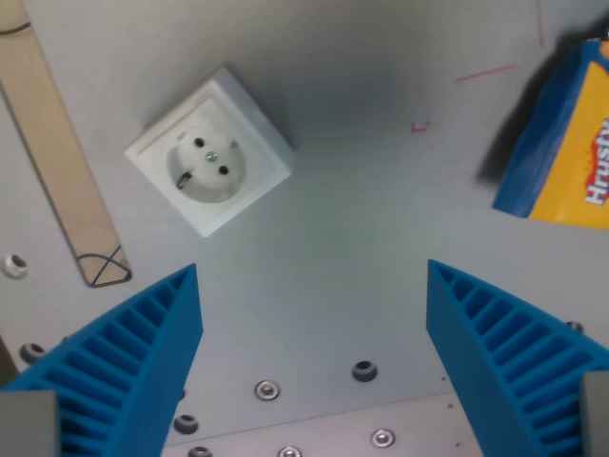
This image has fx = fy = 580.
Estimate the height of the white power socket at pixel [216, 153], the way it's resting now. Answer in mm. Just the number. 51
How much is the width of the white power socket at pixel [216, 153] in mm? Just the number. 70
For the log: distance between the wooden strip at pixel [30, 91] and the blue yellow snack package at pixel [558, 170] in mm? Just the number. 292
